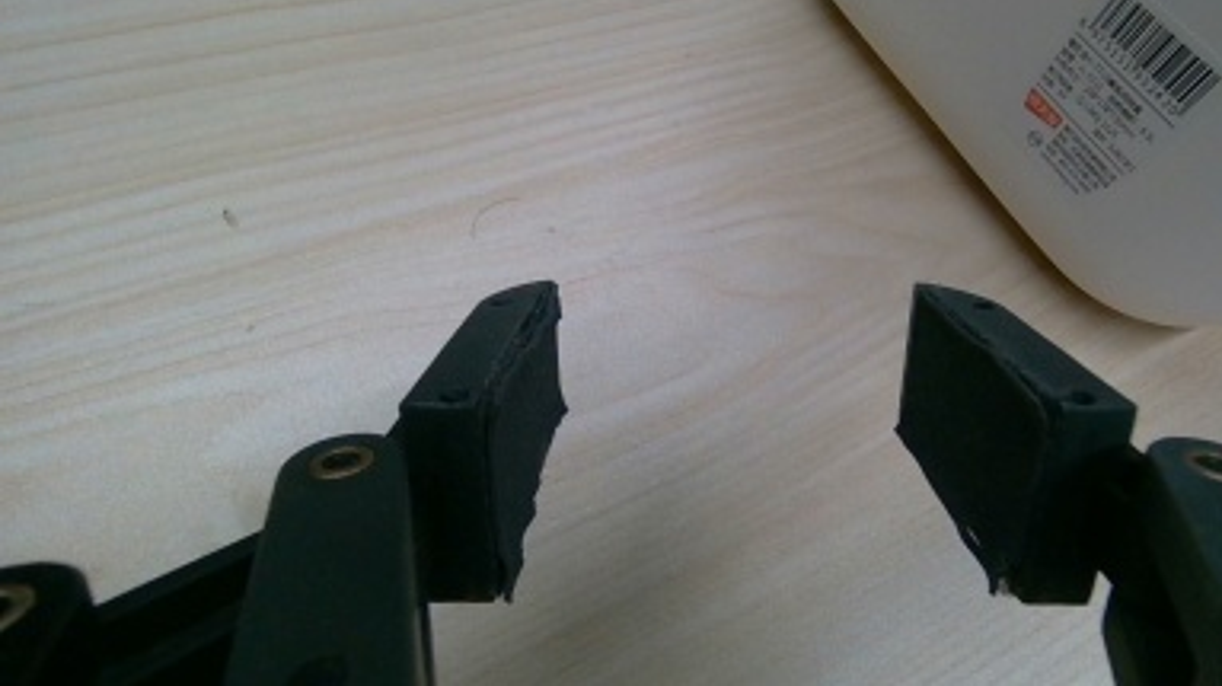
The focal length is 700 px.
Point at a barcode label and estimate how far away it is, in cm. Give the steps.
Pixel: (1124, 23)
Endpoints: (1108, 8), (1200, 96)
Apparent span = √((1200 − 1108)² + (96 − 8)²) = 127 px
Real span ≈ 2.3 cm
Depth = focal length × real span ÷ apparent span = 700 × 2.3 ÷ 127 = 12.7 cm
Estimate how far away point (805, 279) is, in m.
0.163
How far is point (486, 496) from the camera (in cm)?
6.9
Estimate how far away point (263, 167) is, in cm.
16.0
